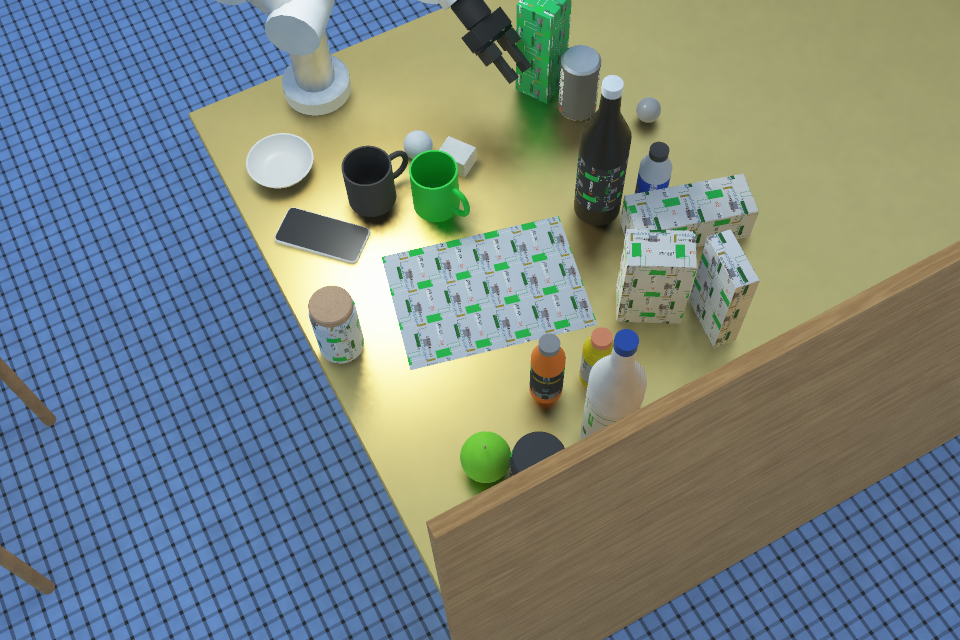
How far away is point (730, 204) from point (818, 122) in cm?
29.7

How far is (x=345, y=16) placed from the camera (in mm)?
2935

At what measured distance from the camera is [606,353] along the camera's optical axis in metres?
1.510

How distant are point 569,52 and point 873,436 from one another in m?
0.823

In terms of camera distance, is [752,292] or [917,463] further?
[917,463]

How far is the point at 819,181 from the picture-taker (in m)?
1.769

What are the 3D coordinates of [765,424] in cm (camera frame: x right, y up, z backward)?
(36.2, -13.2, -135.3)

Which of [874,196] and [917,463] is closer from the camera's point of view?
[874,196]

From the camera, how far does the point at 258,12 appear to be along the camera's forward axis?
295.0 cm

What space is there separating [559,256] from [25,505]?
4.377 feet

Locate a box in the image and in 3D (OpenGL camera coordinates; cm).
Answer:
(694,208), at (33.4, 17.3, -166.1)

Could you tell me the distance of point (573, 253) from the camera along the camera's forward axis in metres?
1.713

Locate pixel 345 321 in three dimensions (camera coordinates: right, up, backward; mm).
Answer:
(-192, -2, -1528)

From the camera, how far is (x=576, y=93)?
177.5cm

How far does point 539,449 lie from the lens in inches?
55.98

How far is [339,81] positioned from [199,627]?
1122mm

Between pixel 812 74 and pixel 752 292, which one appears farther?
pixel 812 74

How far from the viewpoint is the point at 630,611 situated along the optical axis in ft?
6.594

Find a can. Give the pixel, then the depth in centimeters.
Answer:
(579, 82), 175.0 centimeters
